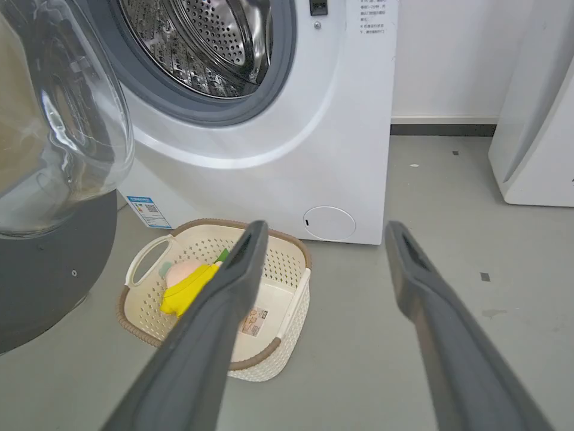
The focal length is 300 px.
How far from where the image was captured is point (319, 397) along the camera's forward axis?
1.566ft

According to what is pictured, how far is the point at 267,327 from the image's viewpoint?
573 mm

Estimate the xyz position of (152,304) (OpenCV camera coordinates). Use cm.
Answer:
(-24.1, 16.1, 55.8)

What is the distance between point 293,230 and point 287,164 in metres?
0.182

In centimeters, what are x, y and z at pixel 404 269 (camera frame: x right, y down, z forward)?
(3.6, 1.7, 8.8)

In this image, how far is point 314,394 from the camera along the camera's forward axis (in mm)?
482

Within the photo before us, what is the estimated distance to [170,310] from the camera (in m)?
0.558

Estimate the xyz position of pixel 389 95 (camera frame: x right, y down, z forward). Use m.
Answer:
(0.142, -0.167, 0.394)

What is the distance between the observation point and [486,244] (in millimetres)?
614

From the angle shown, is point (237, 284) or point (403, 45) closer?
point (237, 284)

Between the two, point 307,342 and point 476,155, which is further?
point 476,155

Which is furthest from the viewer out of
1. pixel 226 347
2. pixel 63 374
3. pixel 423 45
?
pixel 423 45

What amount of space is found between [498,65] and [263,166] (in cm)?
72.2

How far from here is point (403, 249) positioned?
9.5cm

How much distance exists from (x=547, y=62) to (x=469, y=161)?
1.216 feet

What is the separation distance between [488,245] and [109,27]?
830mm

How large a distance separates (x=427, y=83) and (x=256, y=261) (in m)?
0.933

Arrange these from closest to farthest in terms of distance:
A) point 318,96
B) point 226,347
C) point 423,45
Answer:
point 226,347 → point 318,96 → point 423,45

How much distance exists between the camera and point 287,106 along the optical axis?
18.52 inches

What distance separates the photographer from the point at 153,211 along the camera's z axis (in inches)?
29.58

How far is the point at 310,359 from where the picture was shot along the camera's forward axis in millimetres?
523

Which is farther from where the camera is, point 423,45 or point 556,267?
point 423,45

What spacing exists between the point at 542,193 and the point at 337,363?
59.6 centimetres
